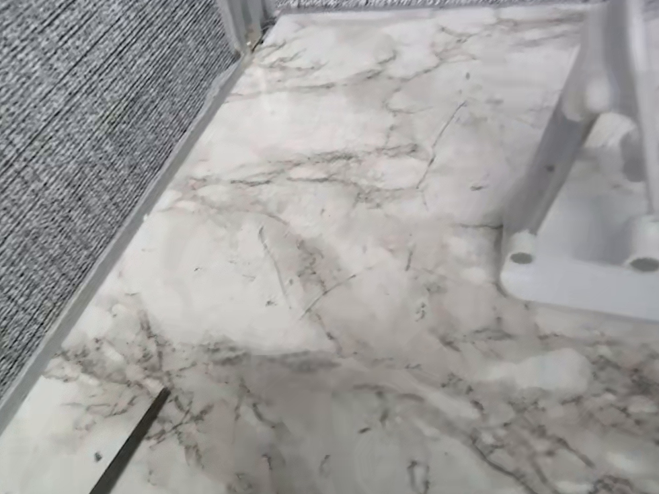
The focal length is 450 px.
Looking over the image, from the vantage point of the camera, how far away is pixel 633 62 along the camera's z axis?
0.144 m

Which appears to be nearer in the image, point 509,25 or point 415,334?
point 415,334

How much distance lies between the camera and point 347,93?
354 mm

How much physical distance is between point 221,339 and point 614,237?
0.655ft

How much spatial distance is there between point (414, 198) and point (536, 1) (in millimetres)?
214

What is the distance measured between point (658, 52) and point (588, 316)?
0.196 meters

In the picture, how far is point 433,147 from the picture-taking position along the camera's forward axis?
0.308 meters

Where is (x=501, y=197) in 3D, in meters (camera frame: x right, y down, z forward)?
(0.092, -0.025, 0.276)

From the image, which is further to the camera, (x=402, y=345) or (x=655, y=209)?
(x=402, y=345)

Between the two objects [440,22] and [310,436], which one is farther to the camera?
[440,22]

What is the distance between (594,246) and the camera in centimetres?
24.6

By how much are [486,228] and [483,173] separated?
0.129ft

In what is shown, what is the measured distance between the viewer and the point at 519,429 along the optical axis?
20.2 cm

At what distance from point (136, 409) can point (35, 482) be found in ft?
0.199

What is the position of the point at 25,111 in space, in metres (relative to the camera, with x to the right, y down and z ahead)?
(-0.207, -0.087, 0.277)

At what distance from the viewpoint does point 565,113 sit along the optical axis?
0.182m

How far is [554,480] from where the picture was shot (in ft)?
0.622

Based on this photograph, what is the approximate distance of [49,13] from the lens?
0.285 m

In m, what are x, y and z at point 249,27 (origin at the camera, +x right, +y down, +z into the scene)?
(-0.087, -0.217, 0.481)

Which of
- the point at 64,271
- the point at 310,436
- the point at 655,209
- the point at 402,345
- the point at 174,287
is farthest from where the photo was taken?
the point at 64,271

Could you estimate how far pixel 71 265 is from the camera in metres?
0.330

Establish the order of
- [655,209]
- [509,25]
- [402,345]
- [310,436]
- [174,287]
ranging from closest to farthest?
[655,209] → [310,436] → [402,345] → [174,287] → [509,25]

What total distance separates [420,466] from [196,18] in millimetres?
417
